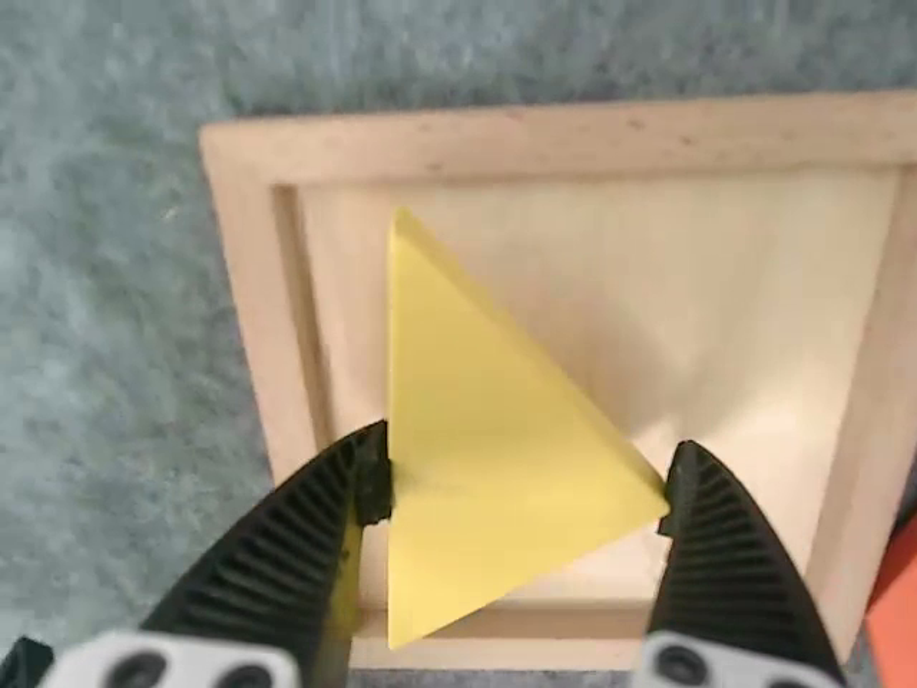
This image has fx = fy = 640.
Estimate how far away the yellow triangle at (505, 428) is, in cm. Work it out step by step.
Real size ≈ 3.9 cm
Edges: (389, 428), (616, 428)
Size in pixels = 616 - 389 = 227 px
Distance from the camera = focal length · real size / size in pixels = 640 · 3.9 / 227 = 11.0 cm
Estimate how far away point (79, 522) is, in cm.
14.6
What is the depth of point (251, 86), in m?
0.11
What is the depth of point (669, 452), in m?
0.13
